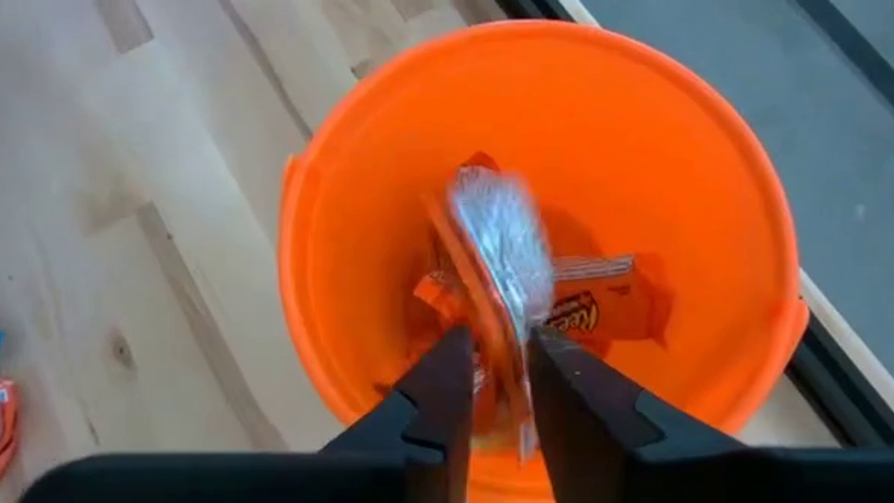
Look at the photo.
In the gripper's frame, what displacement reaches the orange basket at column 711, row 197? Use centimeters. right 7.0, up 2.1 and forward 6.3
